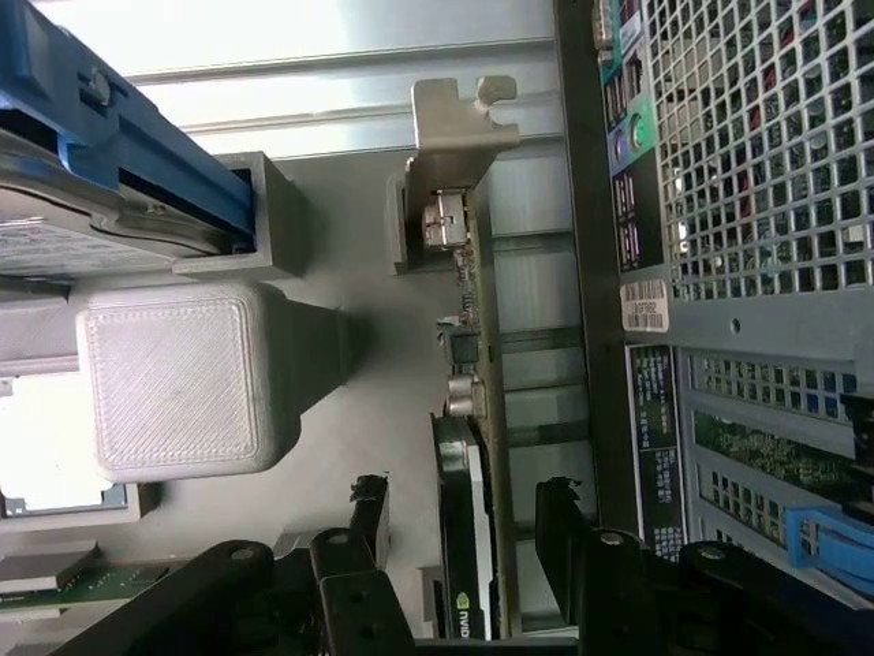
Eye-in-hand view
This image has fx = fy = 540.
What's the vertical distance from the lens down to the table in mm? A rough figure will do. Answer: 220 mm.
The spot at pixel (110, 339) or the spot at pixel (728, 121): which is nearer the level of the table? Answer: The spot at pixel (728, 121).
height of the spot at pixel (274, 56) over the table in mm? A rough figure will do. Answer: 0 mm.
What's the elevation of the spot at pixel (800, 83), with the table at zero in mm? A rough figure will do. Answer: 117 mm.
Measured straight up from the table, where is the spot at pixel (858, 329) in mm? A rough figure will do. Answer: 125 mm.
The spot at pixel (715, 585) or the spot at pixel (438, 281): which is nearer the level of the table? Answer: The spot at pixel (438, 281).
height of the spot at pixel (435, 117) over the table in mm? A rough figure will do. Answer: 124 mm.
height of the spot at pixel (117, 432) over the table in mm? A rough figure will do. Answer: 142 mm.
